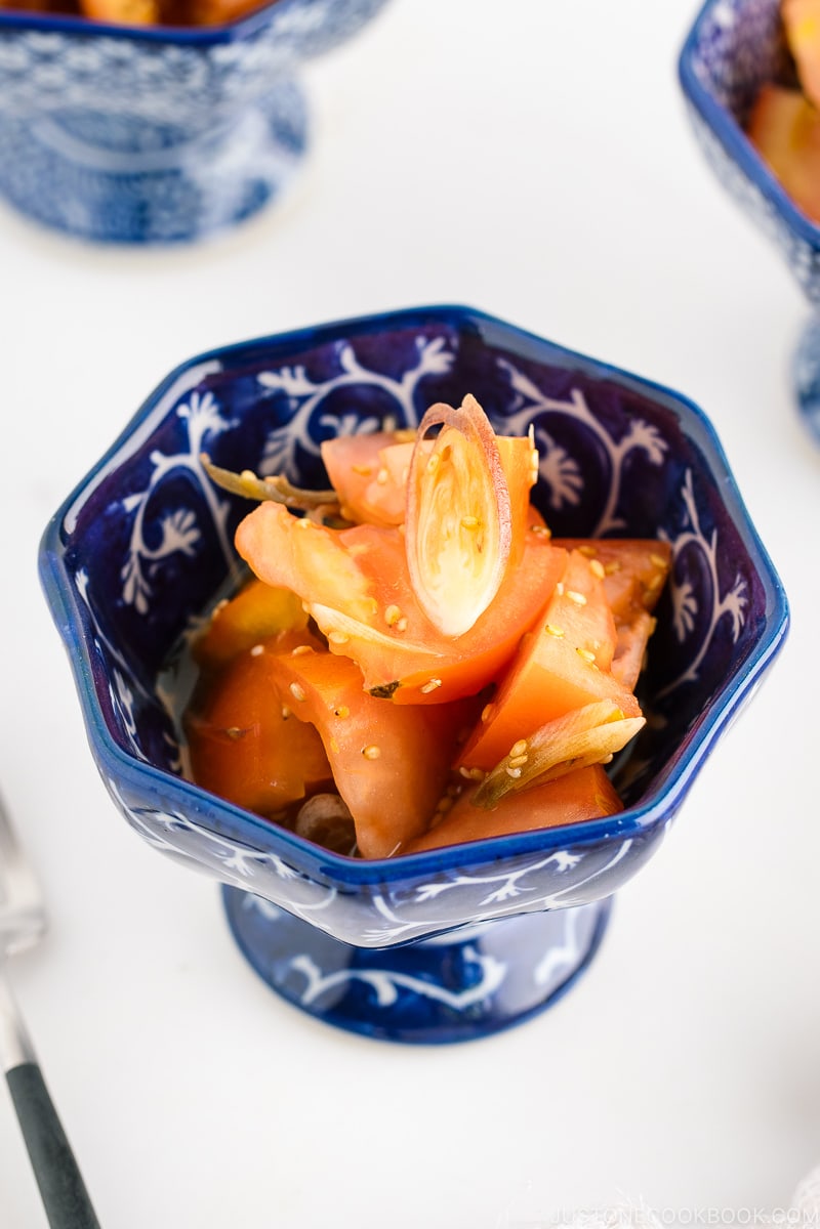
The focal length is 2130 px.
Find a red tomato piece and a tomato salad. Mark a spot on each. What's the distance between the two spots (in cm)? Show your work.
Red tomato piece: pixel (392, 606), depth ≈ 32.9 cm
Tomato salad: pixel (419, 646), depth ≈ 32.2 cm
Offset across the image ≈ 0.8 cm
Depth offset = 32.9 − 32.2 = 0.7 cm
Straight-line distance = √(offset across the image² + depth offset²) = √(0.8² + 0.7²) = 1.1 cm
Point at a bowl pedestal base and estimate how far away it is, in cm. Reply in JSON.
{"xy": [421, 971], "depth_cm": 35.9}
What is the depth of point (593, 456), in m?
0.370
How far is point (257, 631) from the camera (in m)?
0.351
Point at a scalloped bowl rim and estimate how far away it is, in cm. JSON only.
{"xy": [488, 844], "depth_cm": 29.3}
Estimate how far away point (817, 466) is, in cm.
44.2
